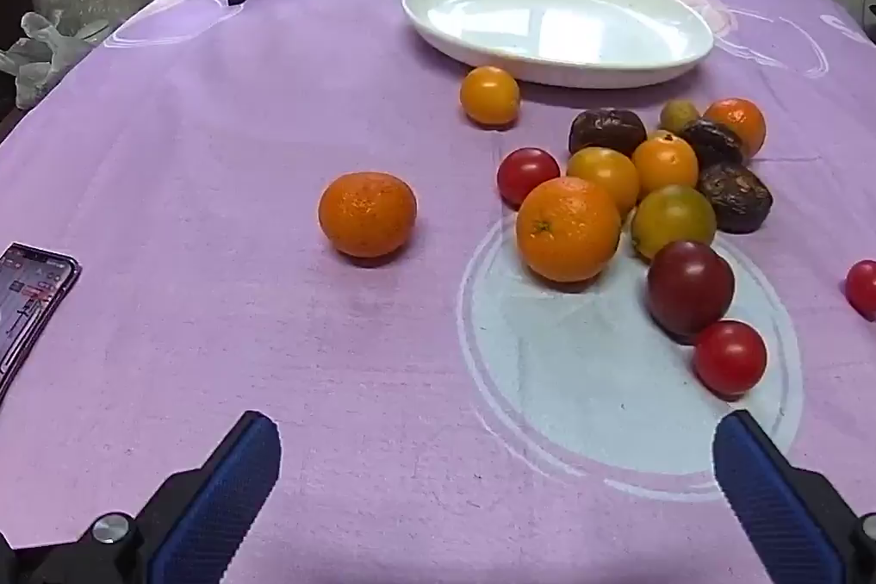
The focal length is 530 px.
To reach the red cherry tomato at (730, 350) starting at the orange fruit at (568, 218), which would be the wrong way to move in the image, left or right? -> Left
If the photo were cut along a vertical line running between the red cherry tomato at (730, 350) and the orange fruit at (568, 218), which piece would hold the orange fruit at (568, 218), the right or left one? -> Left
